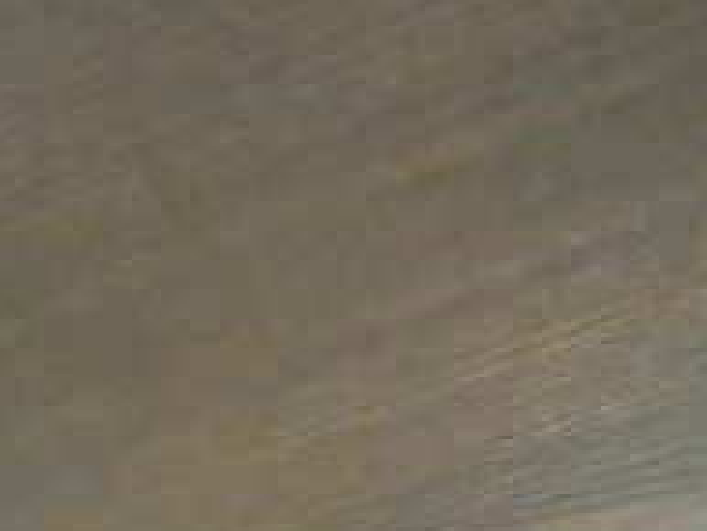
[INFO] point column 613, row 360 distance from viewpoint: 37.8 centimeters.
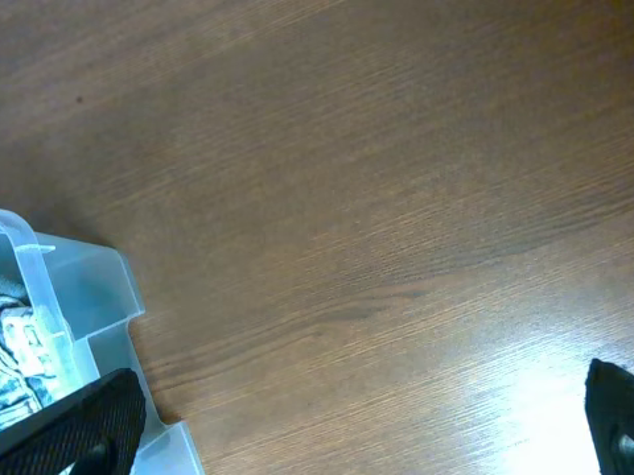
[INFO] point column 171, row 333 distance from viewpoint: 39.7 centimeters.
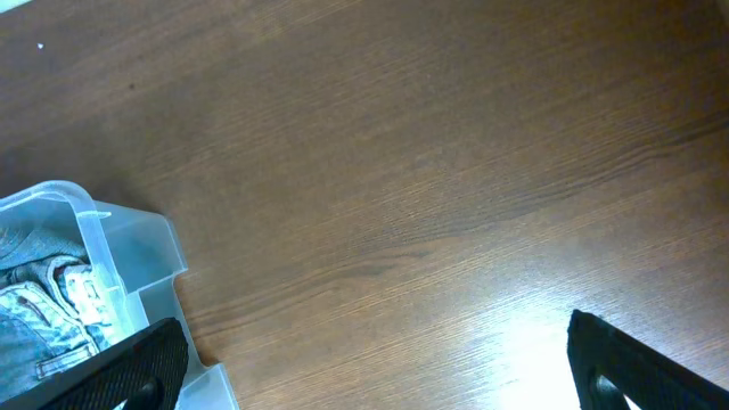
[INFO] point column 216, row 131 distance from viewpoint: 39.5 centimeters.
